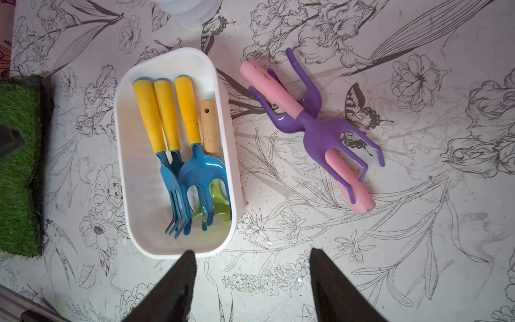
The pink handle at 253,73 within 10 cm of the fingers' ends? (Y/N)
N

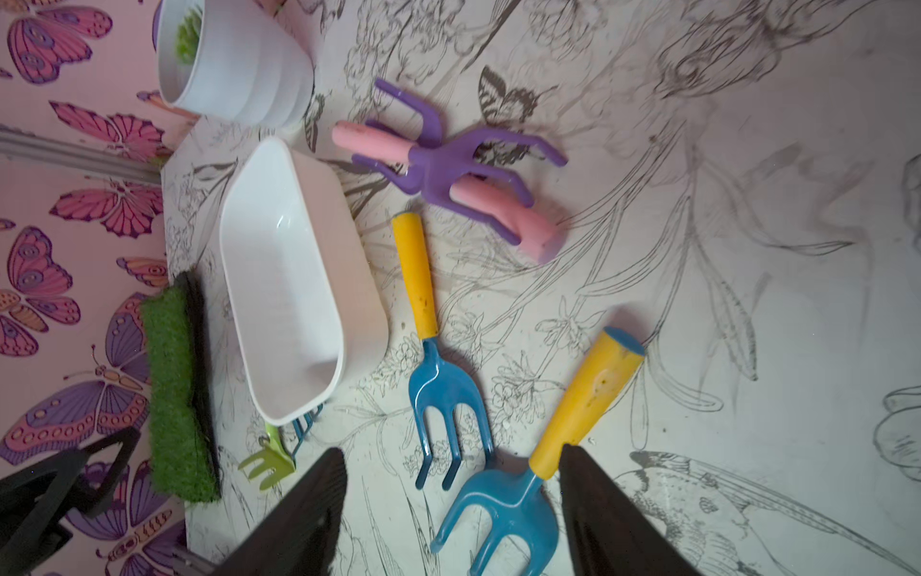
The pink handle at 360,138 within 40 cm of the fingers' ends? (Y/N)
Y

